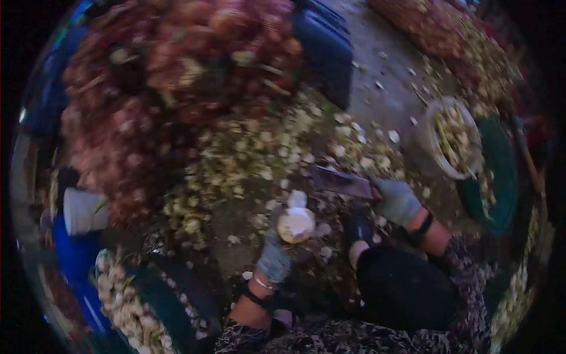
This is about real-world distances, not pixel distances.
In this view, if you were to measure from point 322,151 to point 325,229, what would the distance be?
0.903ft

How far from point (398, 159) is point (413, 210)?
13.46 inches

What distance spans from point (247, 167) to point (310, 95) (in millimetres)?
371

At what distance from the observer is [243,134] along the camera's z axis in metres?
0.613

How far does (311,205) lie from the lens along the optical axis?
597 mm

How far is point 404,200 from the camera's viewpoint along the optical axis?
31.2cm

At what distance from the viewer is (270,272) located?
0.901 feet

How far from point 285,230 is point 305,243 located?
37 mm

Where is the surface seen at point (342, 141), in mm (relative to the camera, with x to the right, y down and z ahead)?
(215, -143, 637)

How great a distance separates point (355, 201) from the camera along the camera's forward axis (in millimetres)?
564

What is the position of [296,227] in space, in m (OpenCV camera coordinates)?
(0.018, 0.071, 0.265)

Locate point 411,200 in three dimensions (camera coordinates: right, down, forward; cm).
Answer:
(26.5, 4.2, 31.0)

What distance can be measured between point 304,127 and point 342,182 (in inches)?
15.16

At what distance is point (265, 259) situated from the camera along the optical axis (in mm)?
287

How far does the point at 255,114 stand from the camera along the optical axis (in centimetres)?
62.7

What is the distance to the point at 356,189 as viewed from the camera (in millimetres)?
327

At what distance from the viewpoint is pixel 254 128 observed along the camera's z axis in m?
0.638
